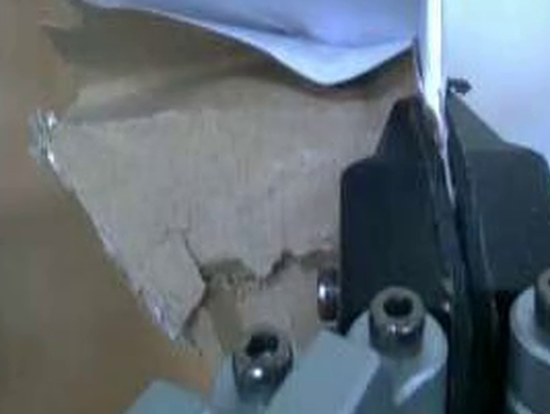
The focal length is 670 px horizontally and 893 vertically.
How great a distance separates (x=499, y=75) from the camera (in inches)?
13.47

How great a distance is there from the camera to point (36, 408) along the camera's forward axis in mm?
529

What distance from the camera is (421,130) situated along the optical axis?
126mm

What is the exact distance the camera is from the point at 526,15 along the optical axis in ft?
1.064

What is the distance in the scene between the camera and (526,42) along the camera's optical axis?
333mm

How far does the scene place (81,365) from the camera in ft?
1.779

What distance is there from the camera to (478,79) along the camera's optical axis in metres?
0.343

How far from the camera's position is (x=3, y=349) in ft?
1.845

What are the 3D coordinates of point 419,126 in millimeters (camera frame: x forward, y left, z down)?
(126, -28, -12)

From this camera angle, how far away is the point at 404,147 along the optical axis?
122 mm

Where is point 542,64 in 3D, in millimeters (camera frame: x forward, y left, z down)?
(345, -146, -57)
